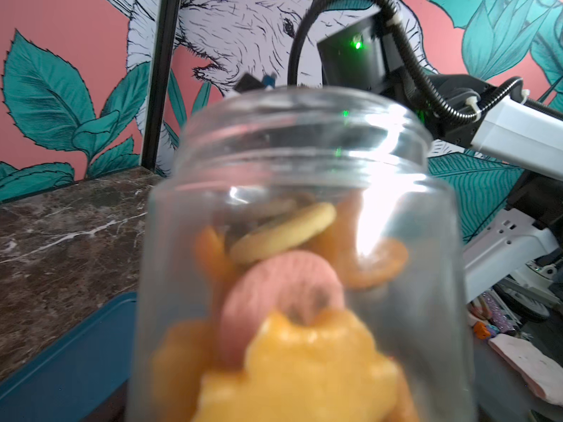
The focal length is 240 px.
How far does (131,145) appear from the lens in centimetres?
73.5

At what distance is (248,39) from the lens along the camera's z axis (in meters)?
0.613

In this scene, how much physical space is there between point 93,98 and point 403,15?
0.726m

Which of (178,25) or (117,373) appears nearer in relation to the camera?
(117,373)

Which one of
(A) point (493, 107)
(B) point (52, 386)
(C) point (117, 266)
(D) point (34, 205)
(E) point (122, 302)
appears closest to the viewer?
(A) point (493, 107)

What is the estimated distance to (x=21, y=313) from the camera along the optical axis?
1.108 feet

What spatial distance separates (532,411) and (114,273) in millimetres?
850

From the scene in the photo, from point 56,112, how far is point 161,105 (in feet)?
0.857

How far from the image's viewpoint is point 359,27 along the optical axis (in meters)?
0.180

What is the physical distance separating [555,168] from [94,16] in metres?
0.822

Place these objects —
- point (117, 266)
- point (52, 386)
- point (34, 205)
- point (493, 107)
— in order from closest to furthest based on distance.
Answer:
1. point (493, 107)
2. point (52, 386)
3. point (117, 266)
4. point (34, 205)

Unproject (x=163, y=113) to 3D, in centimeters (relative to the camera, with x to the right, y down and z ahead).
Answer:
(-35.9, -28.2, 75.3)

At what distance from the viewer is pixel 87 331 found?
1.115 ft

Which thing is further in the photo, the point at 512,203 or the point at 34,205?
the point at 34,205

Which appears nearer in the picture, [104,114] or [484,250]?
[484,250]

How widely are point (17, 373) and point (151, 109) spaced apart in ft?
2.122

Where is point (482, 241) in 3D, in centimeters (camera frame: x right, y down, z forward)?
(29.5, 4.2, 33.1)

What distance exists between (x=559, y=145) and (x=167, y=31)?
2.729ft

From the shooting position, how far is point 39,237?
438 mm

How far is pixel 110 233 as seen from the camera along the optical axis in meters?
0.498

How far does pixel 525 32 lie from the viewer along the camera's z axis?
445mm

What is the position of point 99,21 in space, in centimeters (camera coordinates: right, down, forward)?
(-38.6, -37.9, 52.7)

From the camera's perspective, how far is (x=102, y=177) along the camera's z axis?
0.636 metres
